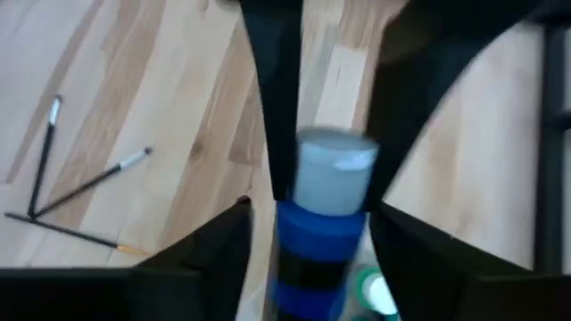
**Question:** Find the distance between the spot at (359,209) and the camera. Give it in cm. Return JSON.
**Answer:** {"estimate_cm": 9.7}

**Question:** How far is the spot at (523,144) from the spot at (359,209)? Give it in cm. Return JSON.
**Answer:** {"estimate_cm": 36.9}

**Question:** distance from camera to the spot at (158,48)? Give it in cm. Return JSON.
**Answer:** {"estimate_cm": 36.6}

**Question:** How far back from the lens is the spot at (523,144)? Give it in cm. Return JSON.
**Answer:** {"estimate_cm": 35.2}

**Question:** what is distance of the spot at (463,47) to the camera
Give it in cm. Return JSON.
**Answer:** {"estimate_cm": 7.9}

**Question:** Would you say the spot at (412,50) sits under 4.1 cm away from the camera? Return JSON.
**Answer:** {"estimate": false}

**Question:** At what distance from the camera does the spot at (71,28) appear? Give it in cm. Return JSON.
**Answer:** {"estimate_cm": 36.9}

